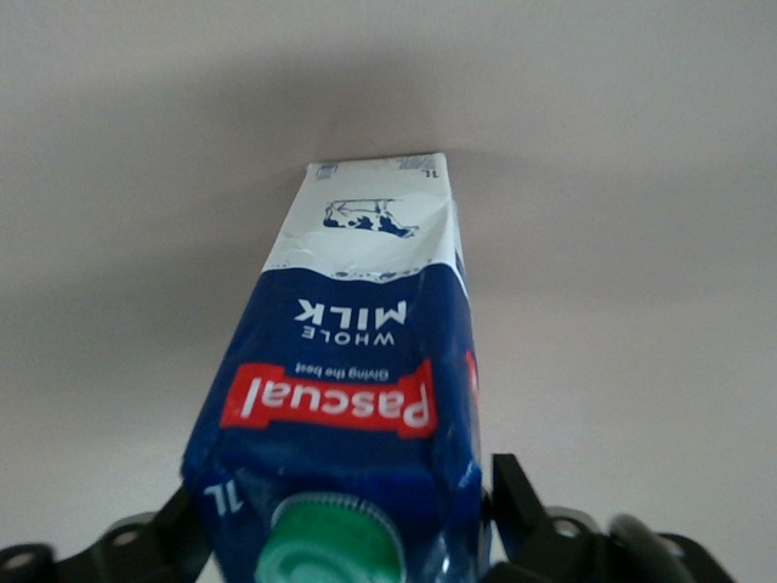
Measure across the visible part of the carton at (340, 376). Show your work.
Real size: about 7.3 cm
Edge pixels: (212, 387), (476, 366)
Apparent size = sqrt((476 - 212)^2 + (387 - 366)^2) = 265 px
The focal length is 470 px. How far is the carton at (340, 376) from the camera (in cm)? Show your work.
Depth = focal length * real size / apparent size = 470 * 7.3 / 265 = 12.9 cm
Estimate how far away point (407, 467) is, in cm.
10.2
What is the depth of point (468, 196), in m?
0.268
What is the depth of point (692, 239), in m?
0.282
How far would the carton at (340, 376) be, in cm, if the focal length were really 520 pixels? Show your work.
Depth = focal length * real size / apparent size = 520 * 7.3 / 265 = 14.3 cm
